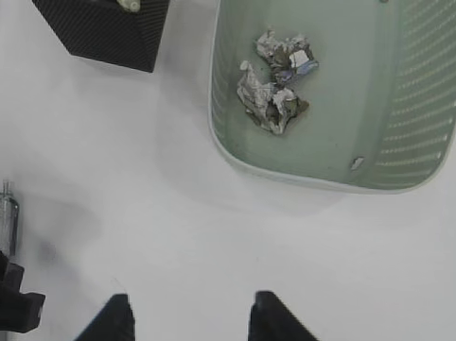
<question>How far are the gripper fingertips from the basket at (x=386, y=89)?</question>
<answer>Roughly 31.6 cm</answer>
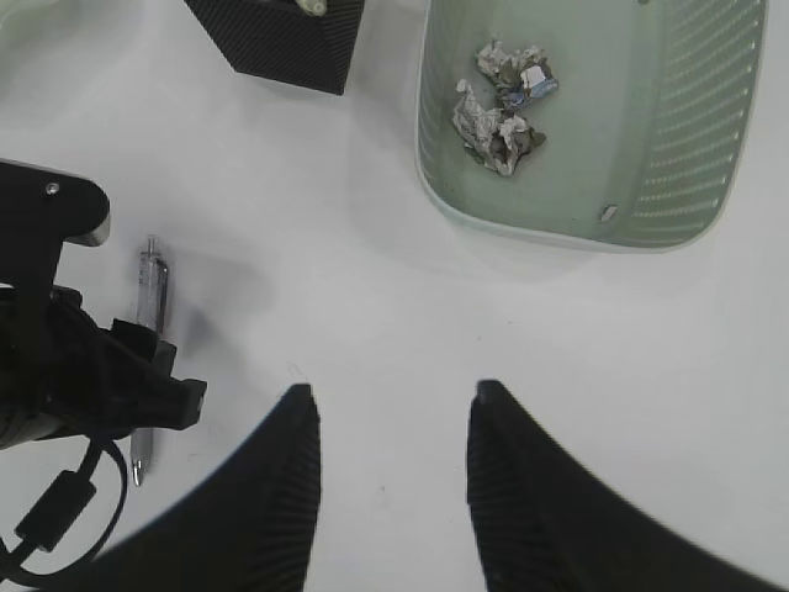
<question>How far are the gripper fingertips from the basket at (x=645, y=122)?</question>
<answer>Roughly 31.5 cm</answer>
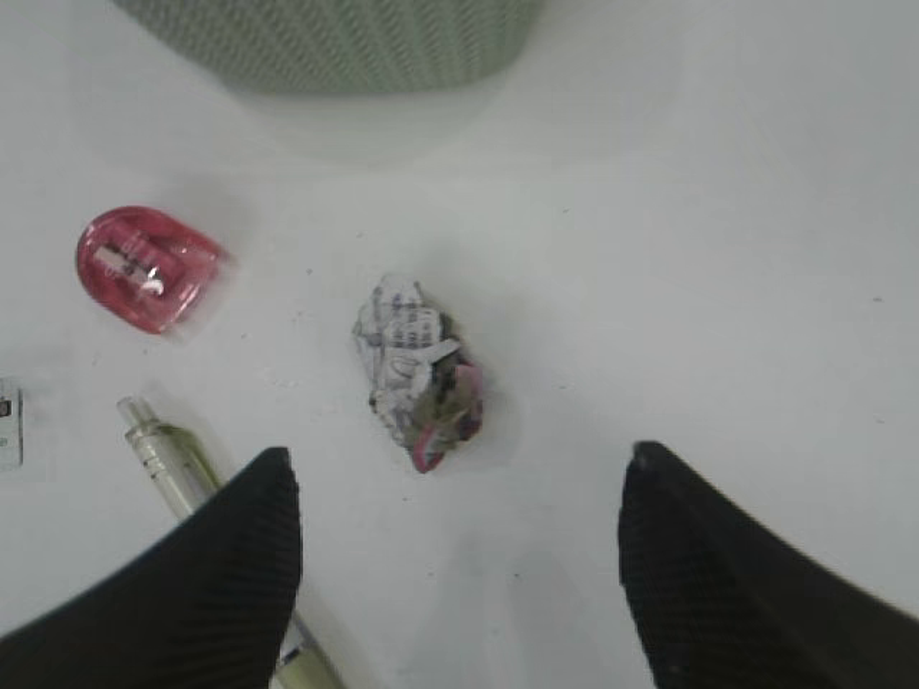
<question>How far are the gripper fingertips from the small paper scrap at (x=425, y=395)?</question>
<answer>Roughly 7.7 cm</answer>
